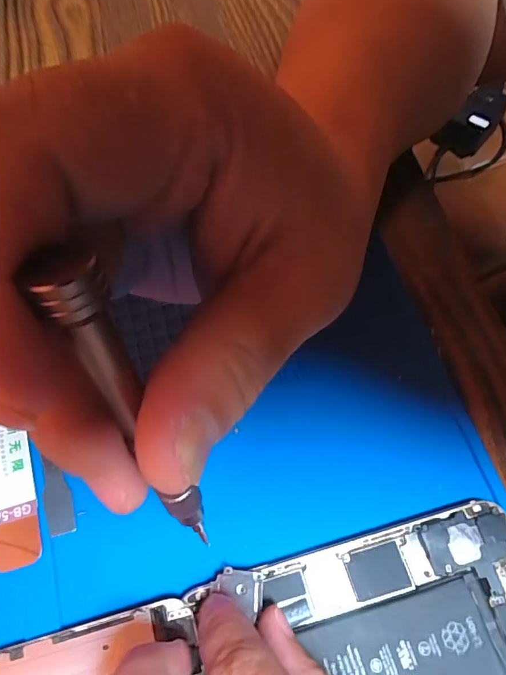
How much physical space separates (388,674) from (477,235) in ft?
2.126

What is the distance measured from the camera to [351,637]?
0.507ft

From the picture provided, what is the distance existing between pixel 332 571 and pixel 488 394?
0.112 meters

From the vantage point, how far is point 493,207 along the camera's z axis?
2.267 feet

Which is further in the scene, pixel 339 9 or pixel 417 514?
pixel 339 9

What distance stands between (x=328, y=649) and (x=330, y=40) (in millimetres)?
265

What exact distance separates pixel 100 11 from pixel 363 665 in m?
0.421

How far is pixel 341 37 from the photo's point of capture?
229 mm

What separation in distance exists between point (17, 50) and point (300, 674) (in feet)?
1.270

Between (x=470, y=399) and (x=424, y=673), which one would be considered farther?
(x=470, y=399)

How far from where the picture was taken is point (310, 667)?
132mm

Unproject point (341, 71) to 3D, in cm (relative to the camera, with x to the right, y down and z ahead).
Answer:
(4.3, -13.0, 24.1)

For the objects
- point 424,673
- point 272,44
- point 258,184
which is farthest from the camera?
point 272,44

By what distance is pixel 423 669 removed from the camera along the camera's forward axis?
0.151m

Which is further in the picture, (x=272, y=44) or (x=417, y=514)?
(x=272, y=44)

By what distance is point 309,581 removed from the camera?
0.162 meters

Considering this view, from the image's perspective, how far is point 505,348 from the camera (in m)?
0.225

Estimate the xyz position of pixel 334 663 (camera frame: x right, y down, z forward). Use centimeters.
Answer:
(2.9, 12.0, 15.0)

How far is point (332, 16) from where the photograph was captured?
0.727ft

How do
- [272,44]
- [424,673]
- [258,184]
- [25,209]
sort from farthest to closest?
[272,44] → [424,673] → [258,184] → [25,209]

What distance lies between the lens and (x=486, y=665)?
15.4 centimetres

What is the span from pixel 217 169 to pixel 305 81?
182 millimetres

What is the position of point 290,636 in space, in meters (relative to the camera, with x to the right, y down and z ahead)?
(0.012, 0.103, 0.141)
